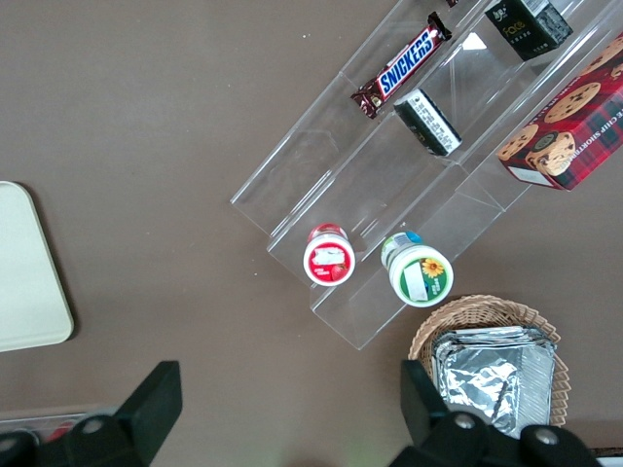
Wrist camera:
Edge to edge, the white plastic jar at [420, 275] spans 5.2 centimeters.
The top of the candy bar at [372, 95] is 5.3 centimeters above the table.
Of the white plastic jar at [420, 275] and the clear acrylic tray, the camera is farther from the clear acrylic tray.
